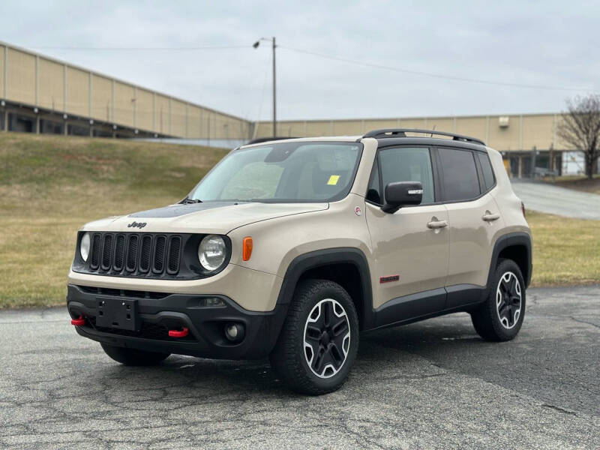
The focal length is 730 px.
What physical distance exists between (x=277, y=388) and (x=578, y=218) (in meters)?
25.0

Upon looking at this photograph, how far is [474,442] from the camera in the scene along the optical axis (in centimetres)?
415

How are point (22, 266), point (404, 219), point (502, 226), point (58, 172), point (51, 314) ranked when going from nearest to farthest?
point (404, 219), point (502, 226), point (51, 314), point (22, 266), point (58, 172)

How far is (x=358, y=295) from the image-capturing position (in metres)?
5.56

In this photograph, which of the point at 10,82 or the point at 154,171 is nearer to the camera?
the point at 154,171

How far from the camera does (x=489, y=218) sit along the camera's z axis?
6.95 m

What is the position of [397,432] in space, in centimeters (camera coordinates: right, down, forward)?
(58, 123, 430)

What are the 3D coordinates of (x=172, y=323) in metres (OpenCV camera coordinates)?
(-0.82, 0.64, 4.68)

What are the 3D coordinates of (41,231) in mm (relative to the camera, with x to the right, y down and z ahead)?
(-7660, 189, 21547)

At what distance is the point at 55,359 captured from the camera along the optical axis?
642 cm

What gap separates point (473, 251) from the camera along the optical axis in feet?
22.0

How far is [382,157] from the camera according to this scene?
6.02 metres

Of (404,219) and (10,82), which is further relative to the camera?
(10,82)

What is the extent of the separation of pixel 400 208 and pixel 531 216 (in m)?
24.8

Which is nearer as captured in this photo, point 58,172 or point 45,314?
point 45,314

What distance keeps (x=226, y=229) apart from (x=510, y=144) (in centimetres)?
6699

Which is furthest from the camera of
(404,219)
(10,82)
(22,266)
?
(10,82)

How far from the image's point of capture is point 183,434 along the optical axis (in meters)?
4.25

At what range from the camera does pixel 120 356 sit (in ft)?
19.7

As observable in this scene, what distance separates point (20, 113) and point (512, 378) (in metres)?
55.7

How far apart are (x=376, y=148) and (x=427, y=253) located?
0.99 meters

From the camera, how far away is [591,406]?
490cm

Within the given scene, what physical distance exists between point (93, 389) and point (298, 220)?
1982 millimetres
